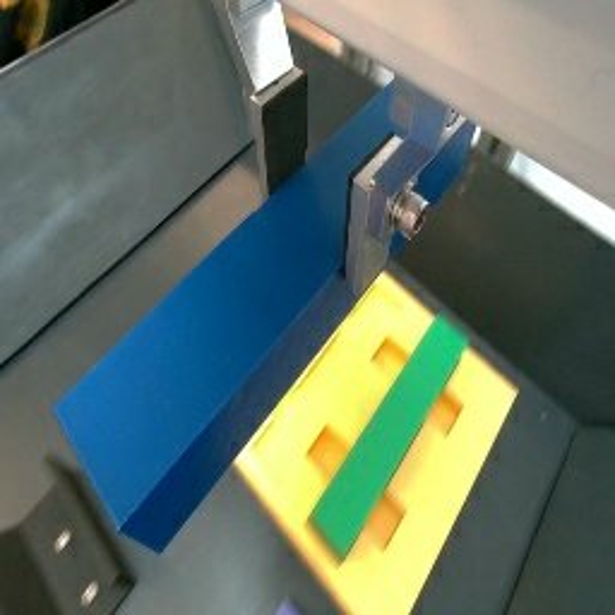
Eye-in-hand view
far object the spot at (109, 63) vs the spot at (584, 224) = spot at (109, 63)
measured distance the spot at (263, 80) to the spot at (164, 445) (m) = 0.100
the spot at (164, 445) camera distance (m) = 0.114
